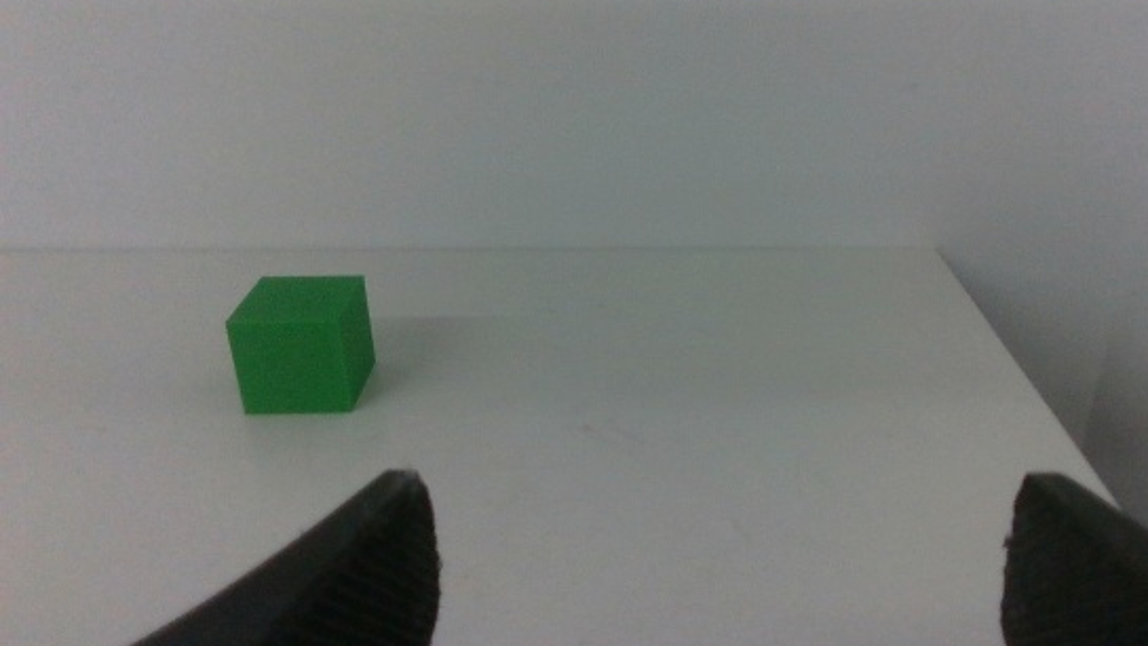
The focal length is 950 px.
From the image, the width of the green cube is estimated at 7 cm.
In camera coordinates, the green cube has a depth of 45 cm.
